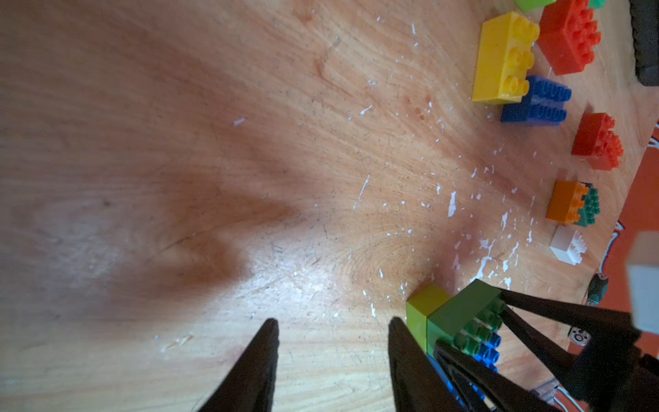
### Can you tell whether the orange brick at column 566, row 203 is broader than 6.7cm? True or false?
false

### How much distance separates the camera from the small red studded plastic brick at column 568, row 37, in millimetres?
188mm

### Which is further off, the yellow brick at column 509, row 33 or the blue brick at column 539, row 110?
the blue brick

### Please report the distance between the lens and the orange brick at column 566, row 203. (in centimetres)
28.0cm

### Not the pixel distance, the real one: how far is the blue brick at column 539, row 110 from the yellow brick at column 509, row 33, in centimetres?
6.9cm

